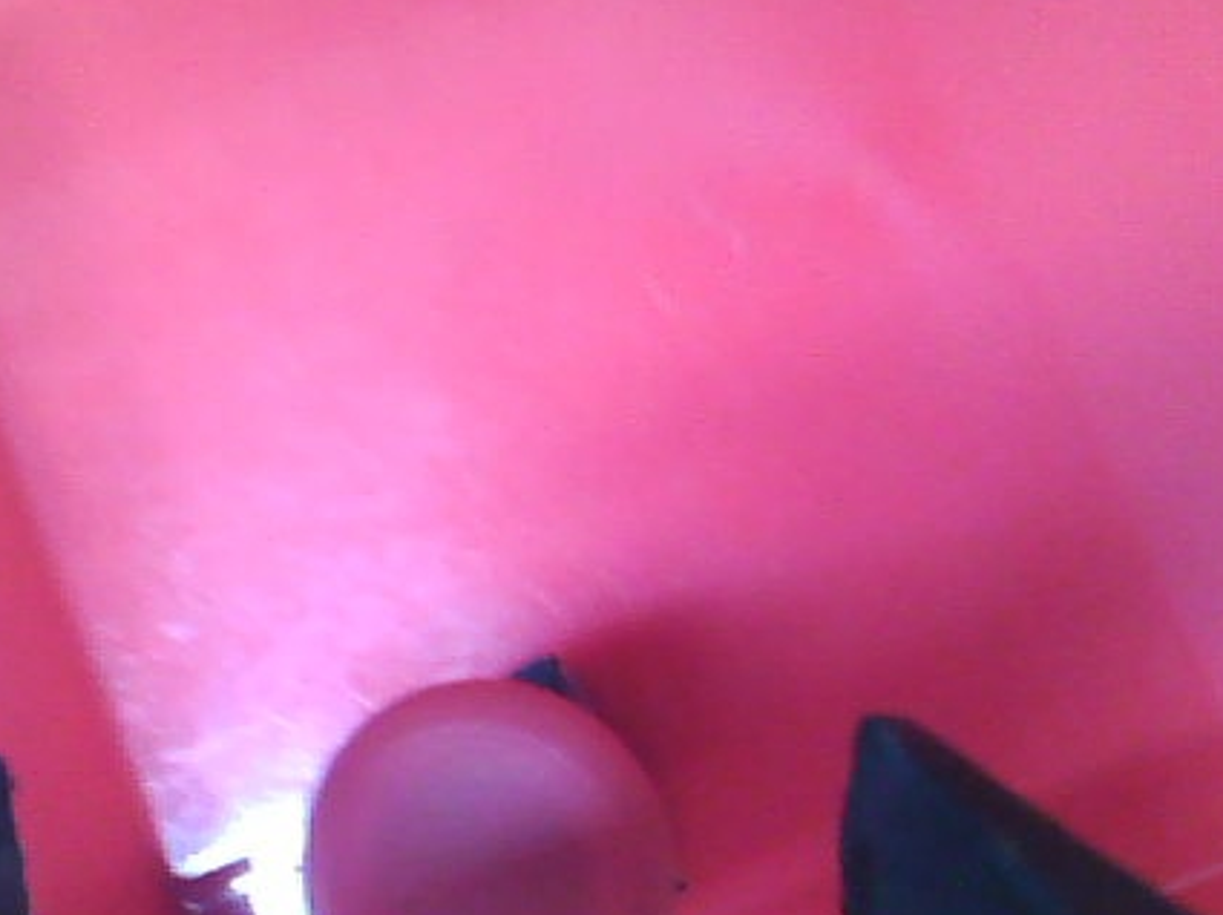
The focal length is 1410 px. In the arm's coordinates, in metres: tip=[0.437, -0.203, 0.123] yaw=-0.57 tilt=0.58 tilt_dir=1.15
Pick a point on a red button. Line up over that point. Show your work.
Red button: at (490, 873)
Spot straight below the gripper: (480, 836)
Offset right in the image ~ 0.001 m
Offset up in the image ~ -0.004 m
Image right, in the arm's axes = (cos(yaw), sin(yaw)) = (cos(-0.57), sin(-0.57)) = (0.842, -0.540)
Image up, in the arm's axes = (-sin(yaw), cos(yaw)) = (0.540, 0.842)
Move = offset right * image right + offset up * image up = 0.001 * (0.842, -0.540) + (-0.004) * (0.540, 0.842) = (-0.001, -0.004) m
Goal = tip + move = (0.437, -0.203) + (-0.001, -0.004) = (0.436, -0.207) m
Distance to move = sqrt((-0.001)**2 + (-0.004)**2) = 0.004 m
Lined up to begin with (within 0.02 m)? 0.004 < 0.02, so yes
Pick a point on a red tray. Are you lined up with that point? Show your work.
Red tray: at (717, 237)
Spot straight below the gripper: (480, 836)
Offset right in the image ~ 0.035 m
Offset up in the image ~ 0.086 m
Image right, in the arm's axes = (cos(yaw), sin(yaw)) = (cos(-0.57), sin(-0.57)) = (0.842, -0.540)
Image up, in the arm's axes = (-sin(yaw), cos(yaw)) = (0.540, 0.842)
Move = offset right * image right + offset up * image up = 0.035 * (0.842, -0.540) + 0.086 * (0.540, 0.842) = (0.076, 0.054) m
Goal = tip + move = (0.437, -0.203) + (0.076, 0.054) = (0.513, -0.149) m
Distance to move = sqrt(0.076**2 + 0.054**2) = 0.093 m
Lined up (within 0.02 m)? 0.093 >= 0.02, so no
